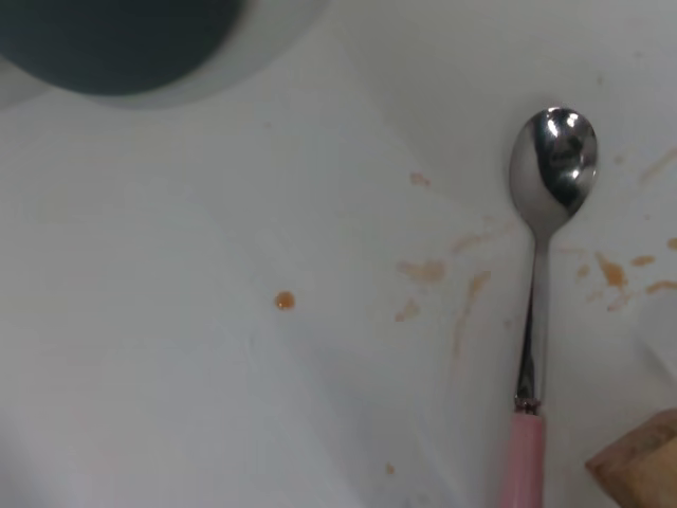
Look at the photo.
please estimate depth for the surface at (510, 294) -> About 0.200m
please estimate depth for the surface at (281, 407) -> About 0.198m
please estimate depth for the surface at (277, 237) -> About 0.209m
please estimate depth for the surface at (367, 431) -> About 0.195m
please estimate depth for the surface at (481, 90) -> About 0.214m
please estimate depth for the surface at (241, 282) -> About 0.207m
